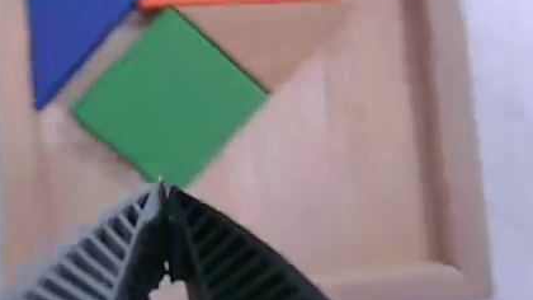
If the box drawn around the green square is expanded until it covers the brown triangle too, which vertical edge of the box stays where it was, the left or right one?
left

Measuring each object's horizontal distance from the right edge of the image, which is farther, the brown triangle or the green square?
the green square

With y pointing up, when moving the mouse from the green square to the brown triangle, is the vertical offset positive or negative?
positive

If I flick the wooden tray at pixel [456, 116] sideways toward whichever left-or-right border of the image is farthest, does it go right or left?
left

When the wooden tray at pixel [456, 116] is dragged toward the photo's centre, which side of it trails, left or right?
right

